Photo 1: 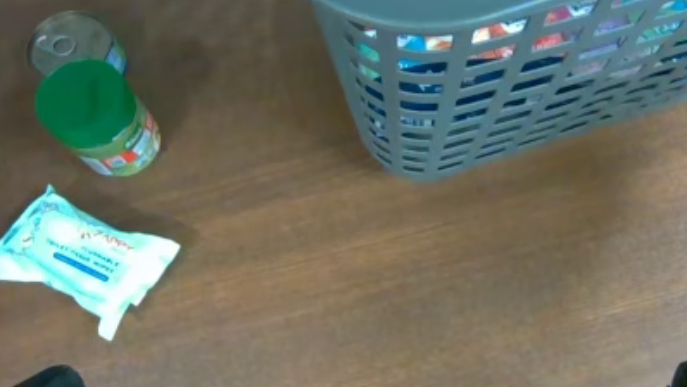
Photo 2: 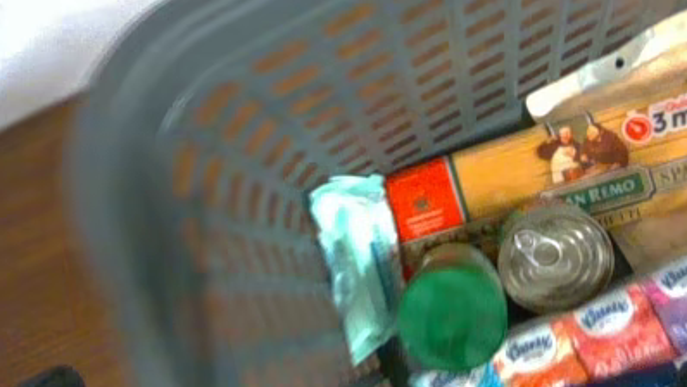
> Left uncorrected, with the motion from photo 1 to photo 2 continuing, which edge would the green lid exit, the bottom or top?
Bottom
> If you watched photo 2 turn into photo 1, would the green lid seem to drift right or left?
Left
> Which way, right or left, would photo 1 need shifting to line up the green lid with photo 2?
Right
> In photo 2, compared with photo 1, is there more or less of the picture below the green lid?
Less
